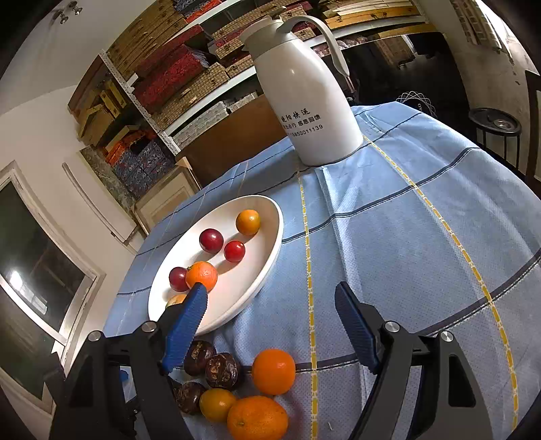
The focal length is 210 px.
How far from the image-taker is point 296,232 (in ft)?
0.916

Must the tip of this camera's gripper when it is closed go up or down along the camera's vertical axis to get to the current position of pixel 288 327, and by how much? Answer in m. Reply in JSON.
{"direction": "down", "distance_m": 0.056}

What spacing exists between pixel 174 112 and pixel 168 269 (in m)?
1.074

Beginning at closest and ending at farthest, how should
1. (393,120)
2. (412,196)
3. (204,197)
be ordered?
(412,196) → (393,120) → (204,197)

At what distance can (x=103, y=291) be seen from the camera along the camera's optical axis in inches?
39.72

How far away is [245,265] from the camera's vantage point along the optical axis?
274 mm

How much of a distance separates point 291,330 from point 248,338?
0.166 feet

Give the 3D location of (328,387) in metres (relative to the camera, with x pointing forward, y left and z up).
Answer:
(0.125, -0.044, -0.122)

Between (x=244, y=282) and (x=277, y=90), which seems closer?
(x=244, y=282)

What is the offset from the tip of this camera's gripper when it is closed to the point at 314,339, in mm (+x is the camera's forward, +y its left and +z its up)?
(34, -36, -59)

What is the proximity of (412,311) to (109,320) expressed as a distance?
0.659m

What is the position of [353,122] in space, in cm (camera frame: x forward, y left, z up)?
(32.8, -15.1, 20.2)

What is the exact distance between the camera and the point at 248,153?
115.2 centimetres

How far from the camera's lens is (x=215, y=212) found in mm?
388

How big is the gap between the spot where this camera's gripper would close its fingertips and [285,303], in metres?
0.089

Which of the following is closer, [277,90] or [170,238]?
[277,90]

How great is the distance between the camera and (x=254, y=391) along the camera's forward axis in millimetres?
149

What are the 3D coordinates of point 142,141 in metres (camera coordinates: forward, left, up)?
(1.286, 1.010, 0.694)

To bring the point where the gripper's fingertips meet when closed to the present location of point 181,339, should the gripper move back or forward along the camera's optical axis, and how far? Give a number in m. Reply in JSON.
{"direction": "back", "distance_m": 0.053}

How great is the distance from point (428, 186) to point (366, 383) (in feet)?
0.725

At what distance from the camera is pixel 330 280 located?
0.197 m

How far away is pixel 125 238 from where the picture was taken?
129.6 cm

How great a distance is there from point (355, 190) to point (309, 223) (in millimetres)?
81

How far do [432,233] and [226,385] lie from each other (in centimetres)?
24.4

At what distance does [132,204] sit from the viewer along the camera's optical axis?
141.2 cm

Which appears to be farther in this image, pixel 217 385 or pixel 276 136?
pixel 276 136

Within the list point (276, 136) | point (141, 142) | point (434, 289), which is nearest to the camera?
point (434, 289)
